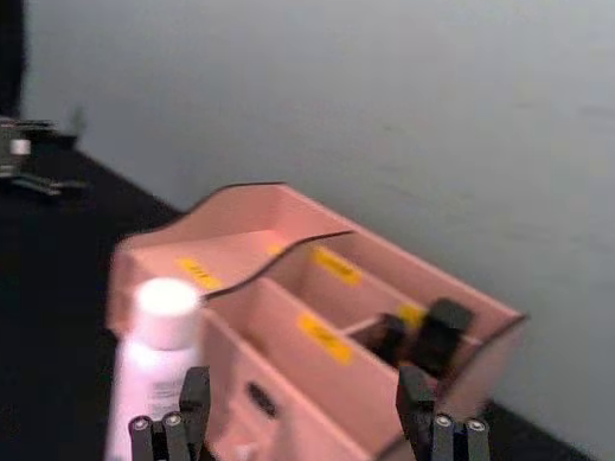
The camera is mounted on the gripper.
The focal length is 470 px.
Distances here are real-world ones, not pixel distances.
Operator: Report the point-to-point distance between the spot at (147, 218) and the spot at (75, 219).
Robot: Straight line: 10.0cm.
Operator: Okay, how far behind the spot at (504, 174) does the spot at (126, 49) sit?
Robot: The gap is 29.8cm.
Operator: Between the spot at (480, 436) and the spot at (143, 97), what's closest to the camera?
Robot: The spot at (480, 436) is closer.
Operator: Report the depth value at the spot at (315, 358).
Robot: 34.2cm from the camera.
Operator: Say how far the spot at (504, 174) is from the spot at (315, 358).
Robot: Straight line: 25.2cm.
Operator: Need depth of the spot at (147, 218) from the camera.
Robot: The depth is 67.4cm.
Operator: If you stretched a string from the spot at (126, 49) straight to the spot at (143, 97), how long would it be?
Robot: Straight line: 8.7cm.
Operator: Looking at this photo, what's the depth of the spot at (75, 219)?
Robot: Maybe 61.1cm.
